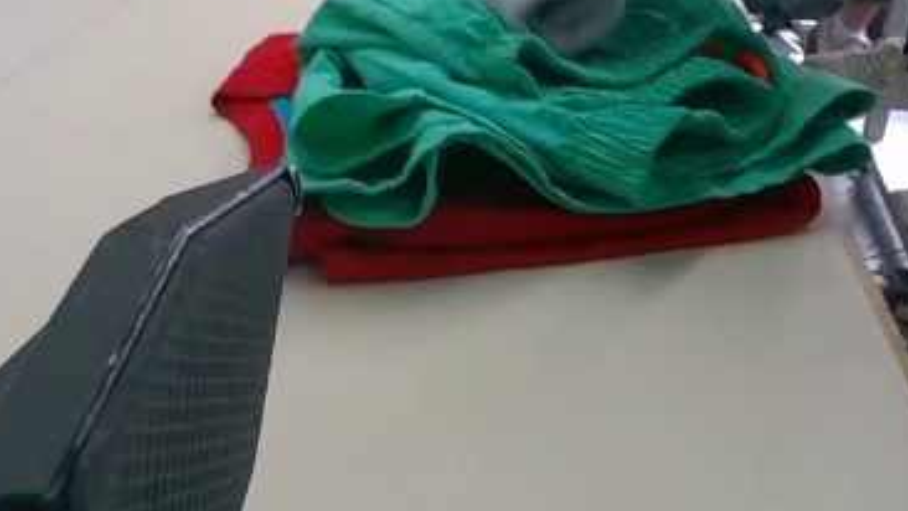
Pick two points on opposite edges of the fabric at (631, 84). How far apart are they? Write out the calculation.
Real size ≈ 20.4 cm
Edge pixels: (296, 106), (818, 72)
Size in the image = sqrt((818 - 296)^2 + (106 - 72)^2) = 523 px
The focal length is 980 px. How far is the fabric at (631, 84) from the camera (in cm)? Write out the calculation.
Depth = focal length * real size / size in the image = 980 * 20.4 / 523 = 38.2 cm
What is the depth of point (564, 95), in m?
0.377
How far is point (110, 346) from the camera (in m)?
0.063
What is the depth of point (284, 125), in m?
0.440
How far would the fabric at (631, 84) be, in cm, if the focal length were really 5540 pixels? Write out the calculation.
Depth = focal length * real size / size in the image = 5540 * 20.4 / 523 = 216.1 cm
